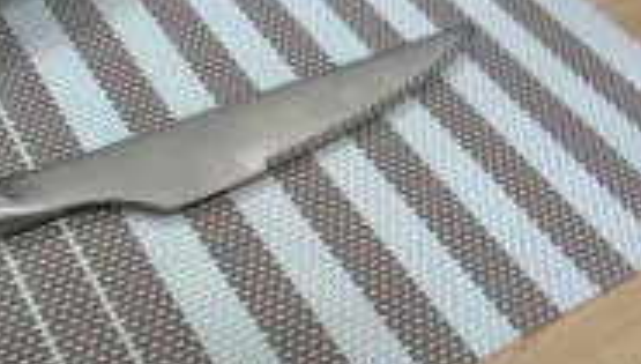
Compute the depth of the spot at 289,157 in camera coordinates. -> 0.169 metres
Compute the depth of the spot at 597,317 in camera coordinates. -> 0.159 metres
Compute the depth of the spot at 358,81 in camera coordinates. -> 0.184 metres
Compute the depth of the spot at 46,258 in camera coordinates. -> 0.142 metres
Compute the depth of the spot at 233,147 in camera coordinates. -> 0.165 metres
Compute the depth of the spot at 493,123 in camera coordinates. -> 0.191 metres
